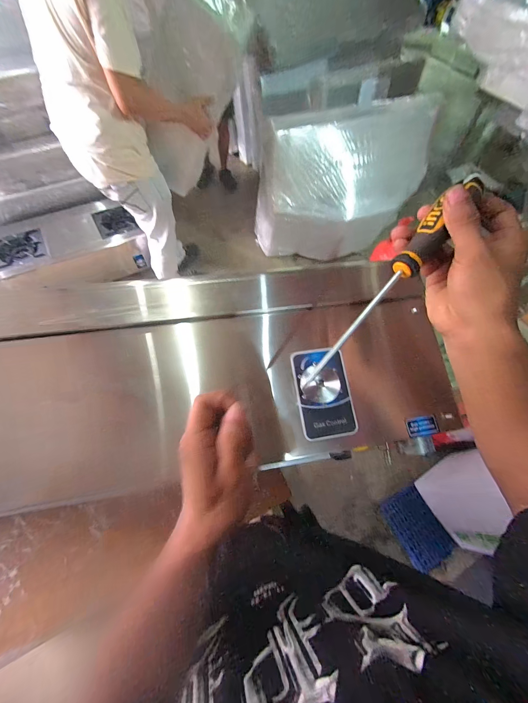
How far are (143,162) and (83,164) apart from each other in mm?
245

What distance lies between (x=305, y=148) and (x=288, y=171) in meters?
0.159

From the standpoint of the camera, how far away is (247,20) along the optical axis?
4.949 feet

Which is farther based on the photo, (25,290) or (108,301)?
(108,301)

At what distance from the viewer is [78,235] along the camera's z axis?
198.2 cm

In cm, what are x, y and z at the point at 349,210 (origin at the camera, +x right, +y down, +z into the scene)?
(64.5, -106.4, 199.9)

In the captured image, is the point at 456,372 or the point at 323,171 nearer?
the point at 456,372

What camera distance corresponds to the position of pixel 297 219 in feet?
6.255

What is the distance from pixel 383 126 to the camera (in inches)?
71.27

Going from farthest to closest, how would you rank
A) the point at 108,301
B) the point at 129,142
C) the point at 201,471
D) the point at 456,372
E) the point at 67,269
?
the point at 108,301 > the point at 67,269 > the point at 129,142 > the point at 456,372 > the point at 201,471

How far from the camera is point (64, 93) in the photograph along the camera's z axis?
3.152ft

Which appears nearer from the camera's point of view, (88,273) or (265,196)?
(265,196)

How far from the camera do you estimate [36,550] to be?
0.601 metres

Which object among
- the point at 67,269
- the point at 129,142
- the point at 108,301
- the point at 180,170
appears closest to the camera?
the point at 129,142

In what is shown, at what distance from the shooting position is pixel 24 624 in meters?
0.547

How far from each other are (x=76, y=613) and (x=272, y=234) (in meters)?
2.108

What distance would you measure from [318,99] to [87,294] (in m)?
2.374

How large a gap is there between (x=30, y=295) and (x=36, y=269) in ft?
0.605

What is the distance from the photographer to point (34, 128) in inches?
67.29

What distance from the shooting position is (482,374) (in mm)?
262

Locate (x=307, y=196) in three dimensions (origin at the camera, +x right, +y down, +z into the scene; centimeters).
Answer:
(29.3, -104.6, 178.1)

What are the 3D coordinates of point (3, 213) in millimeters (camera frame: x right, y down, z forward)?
(-1772, -938, 1798)

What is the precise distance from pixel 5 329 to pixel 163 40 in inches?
71.26
